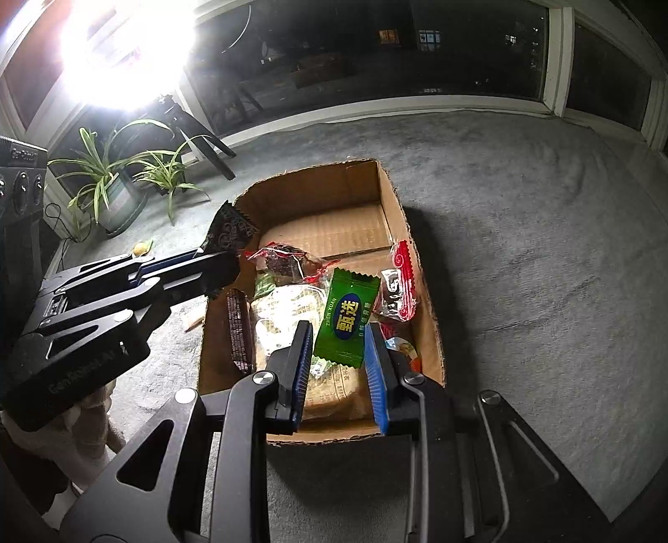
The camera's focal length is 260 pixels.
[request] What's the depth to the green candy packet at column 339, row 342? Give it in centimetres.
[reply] 12cm
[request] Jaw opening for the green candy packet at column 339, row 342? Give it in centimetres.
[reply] 2cm
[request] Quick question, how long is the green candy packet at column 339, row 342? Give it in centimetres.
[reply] 5cm
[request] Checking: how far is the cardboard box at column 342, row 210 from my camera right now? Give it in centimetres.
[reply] 31cm
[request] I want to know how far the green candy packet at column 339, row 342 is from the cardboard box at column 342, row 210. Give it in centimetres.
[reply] 21cm
